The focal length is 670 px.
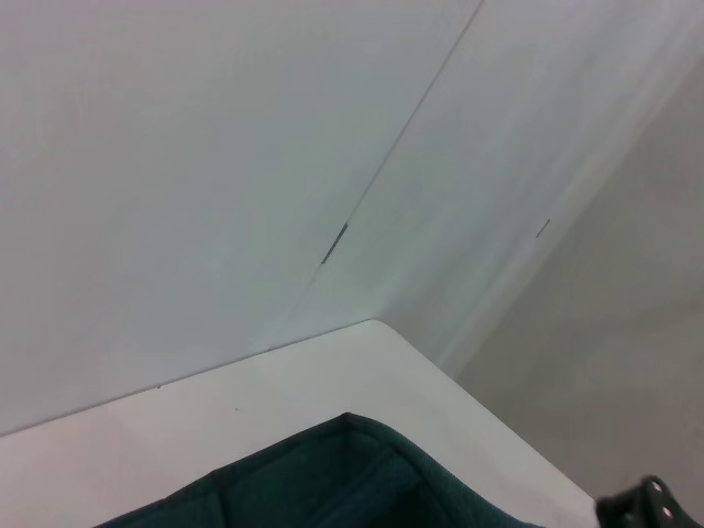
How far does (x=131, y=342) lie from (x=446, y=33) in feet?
1.02

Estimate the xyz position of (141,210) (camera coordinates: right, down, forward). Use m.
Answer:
(-0.110, -0.031, 0.365)

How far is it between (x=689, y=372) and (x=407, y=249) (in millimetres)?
1094

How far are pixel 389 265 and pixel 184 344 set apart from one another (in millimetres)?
300

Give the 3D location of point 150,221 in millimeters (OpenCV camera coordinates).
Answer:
(-109, -26, 376)

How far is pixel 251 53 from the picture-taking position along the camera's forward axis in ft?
1.15

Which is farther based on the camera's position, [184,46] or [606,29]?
[606,29]

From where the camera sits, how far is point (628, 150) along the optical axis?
4.978ft

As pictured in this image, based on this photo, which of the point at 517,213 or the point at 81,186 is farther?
the point at 517,213

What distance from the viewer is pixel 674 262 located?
1.52 m

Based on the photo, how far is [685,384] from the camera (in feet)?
5.08

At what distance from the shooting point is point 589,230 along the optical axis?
160.4cm

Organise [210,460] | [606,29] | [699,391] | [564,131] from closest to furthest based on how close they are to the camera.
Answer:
[210,460], [606,29], [564,131], [699,391]

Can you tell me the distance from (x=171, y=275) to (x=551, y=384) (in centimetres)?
144.9

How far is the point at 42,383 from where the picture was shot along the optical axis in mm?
399

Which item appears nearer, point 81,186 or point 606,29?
point 81,186

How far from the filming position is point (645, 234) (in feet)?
5.07

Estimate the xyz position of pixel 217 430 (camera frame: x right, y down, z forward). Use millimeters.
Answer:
(-97, 124, 509)

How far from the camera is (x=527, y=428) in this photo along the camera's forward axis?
1.75 meters

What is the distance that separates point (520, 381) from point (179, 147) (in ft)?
5.00

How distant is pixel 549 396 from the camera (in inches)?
67.16

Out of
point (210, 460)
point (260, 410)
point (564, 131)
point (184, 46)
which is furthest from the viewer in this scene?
point (564, 131)

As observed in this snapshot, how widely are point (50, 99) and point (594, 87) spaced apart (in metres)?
0.78
